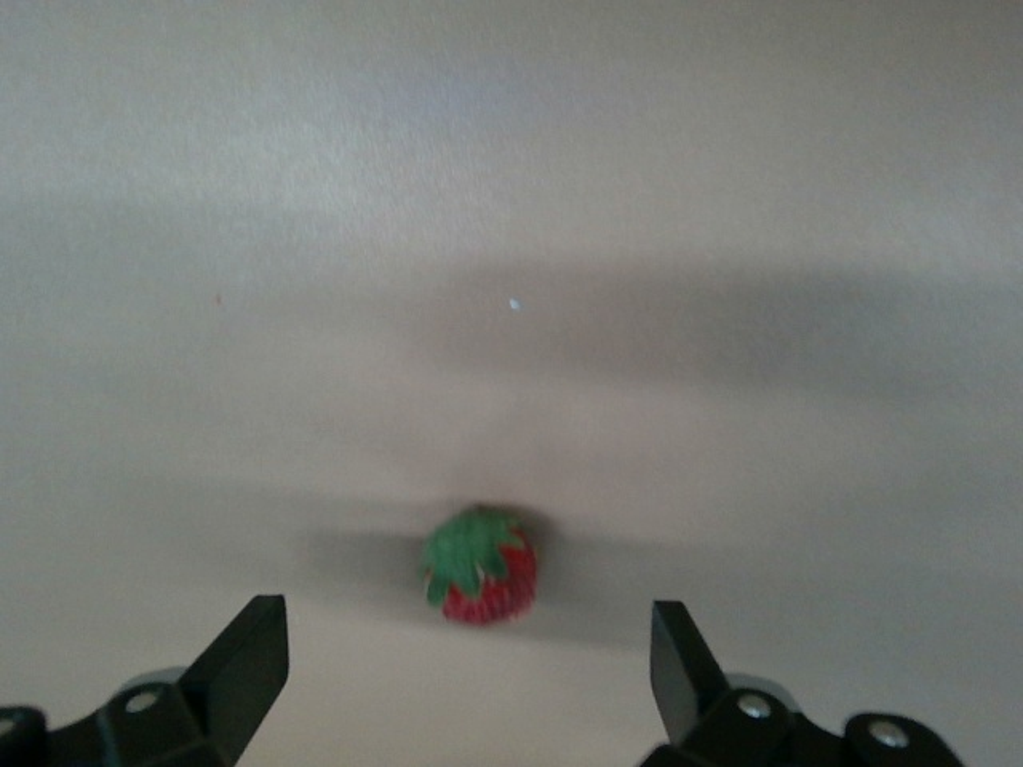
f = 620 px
The strawberry: how wide? Answer in cm. Just the number. 3.0
